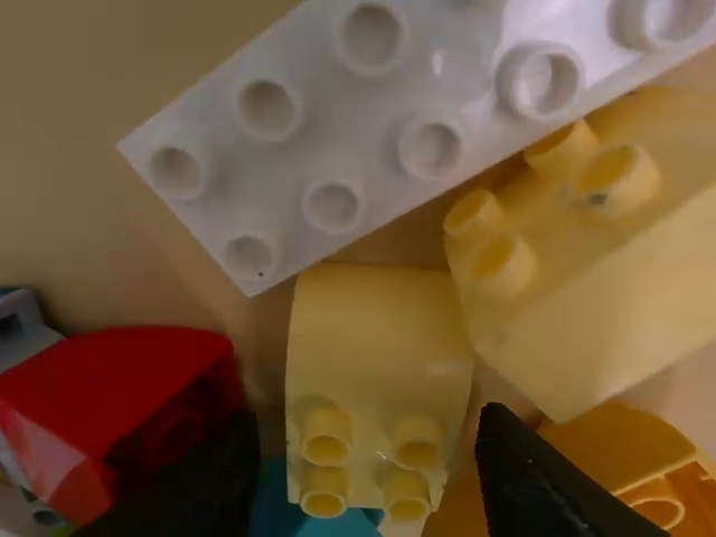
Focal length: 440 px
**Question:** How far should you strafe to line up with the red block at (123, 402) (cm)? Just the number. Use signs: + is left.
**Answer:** 4.3

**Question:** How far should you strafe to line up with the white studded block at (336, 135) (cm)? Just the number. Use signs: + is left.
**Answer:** 0.5

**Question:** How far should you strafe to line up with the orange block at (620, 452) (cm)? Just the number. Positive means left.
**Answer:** -5.0

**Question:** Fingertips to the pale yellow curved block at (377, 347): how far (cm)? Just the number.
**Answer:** 2.9

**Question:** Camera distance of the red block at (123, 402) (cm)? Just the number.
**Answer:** 7.6

